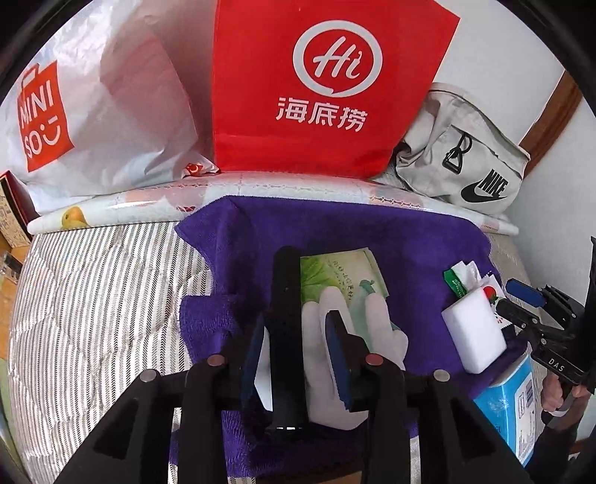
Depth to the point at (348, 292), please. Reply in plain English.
By my estimate, the point at (348, 292) is 16.6 centimeters from the camera.
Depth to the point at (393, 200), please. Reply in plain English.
By my estimate, the point at (393, 200) is 23.5 centimeters from the camera.
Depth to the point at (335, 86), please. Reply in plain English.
By my estimate, the point at (335, 86) is 17.2 centimeters from the camera.
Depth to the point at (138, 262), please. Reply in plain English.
By my estimate, the point at (138, 262) is 17.9 centimeters from the camera.
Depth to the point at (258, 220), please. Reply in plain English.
By my estimate, the point at (258, 220) is 19.1 centimeters from the camera.
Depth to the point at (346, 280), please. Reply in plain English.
By my estimate, the point at (346, 280) is 17.2 centimeters from the camera.
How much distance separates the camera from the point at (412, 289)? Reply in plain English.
The range from the camera to the point at (412, 289) is 21.6 centimeters.
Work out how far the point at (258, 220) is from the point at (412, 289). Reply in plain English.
The distance separating the point at (258, 220) and the point at (412, 289) is roughly 16.8 centimeters.
